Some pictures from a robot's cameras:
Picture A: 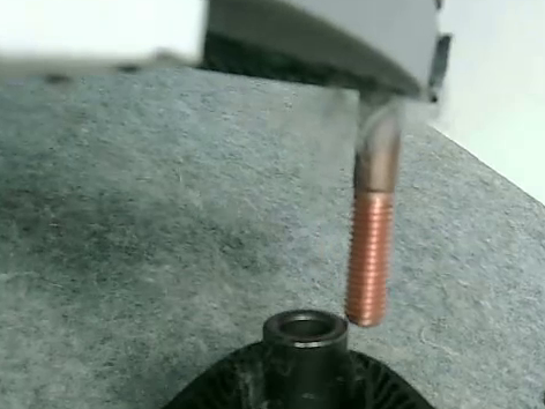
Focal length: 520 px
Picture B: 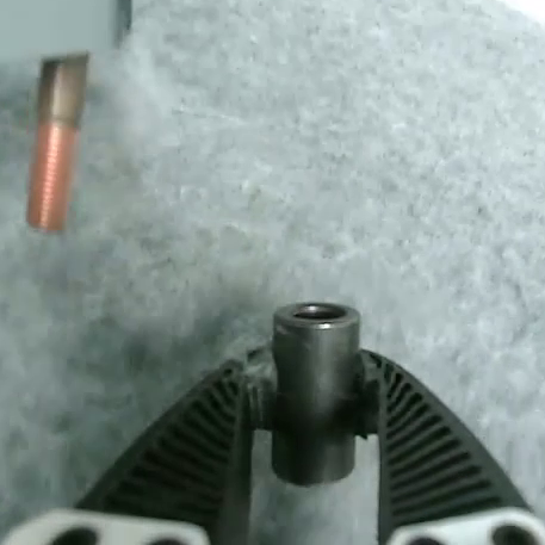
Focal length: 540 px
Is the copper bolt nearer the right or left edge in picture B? left
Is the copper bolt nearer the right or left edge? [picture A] right
